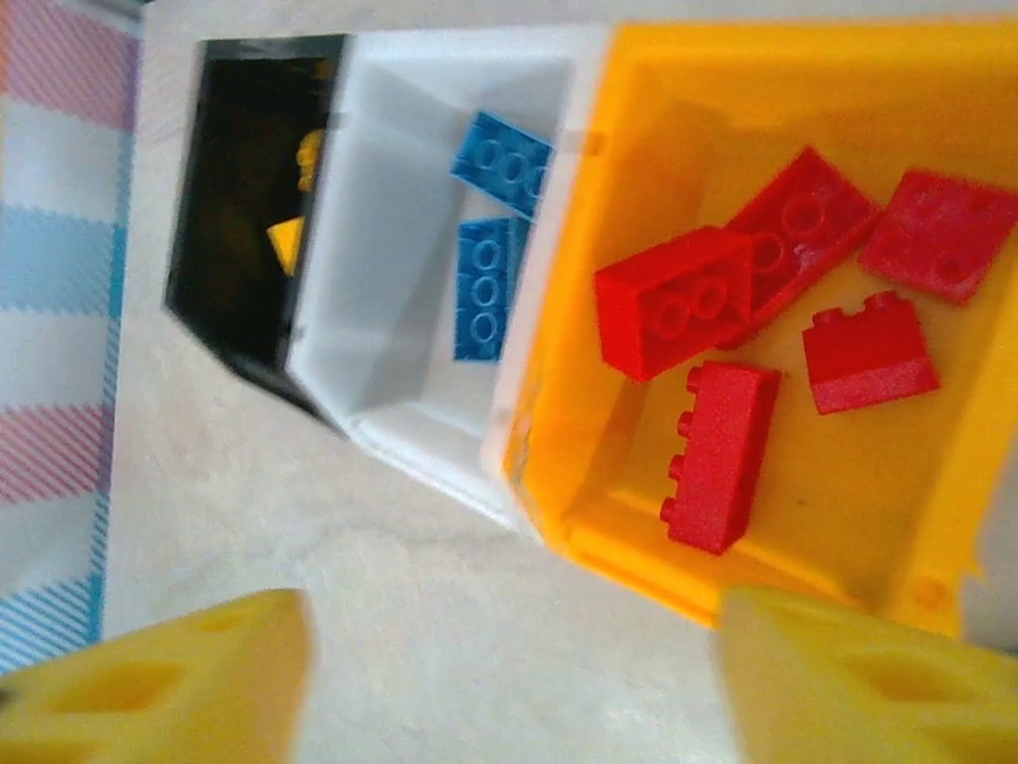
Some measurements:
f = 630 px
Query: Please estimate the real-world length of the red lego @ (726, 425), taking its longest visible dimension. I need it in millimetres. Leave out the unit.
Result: 63
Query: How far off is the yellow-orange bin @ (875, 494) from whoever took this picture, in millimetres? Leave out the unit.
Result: 207
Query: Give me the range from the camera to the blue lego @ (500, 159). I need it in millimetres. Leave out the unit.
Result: 270
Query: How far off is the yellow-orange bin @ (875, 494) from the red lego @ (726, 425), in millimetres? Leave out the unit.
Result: 55
